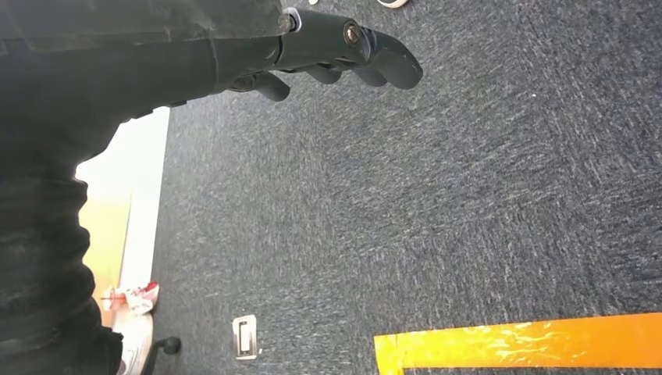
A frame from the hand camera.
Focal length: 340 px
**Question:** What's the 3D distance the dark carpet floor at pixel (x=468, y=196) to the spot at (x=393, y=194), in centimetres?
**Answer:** 13.3 cm

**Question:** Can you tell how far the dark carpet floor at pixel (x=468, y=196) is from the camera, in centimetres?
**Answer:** 51.0 cm

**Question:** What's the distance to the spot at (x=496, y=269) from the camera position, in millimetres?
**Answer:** 461 mm

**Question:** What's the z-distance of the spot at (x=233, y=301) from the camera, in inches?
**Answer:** 33.7 in

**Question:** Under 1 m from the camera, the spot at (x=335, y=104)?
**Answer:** yep

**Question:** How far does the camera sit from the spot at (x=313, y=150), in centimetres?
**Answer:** 77.1 cm

